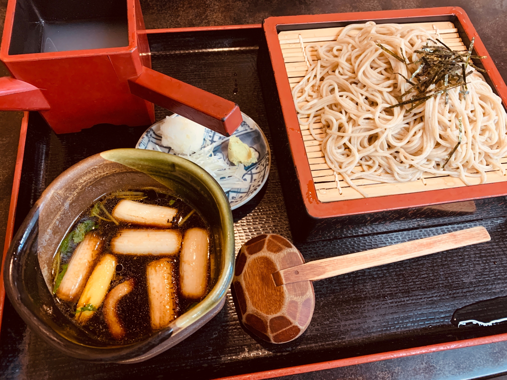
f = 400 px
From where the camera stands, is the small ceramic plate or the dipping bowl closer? the dipping bowl
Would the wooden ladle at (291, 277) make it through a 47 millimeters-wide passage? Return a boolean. false
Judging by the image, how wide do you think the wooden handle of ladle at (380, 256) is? 11 millimeters
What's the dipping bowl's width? 130 millimeters
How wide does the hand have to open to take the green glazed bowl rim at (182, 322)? 119 millimeters
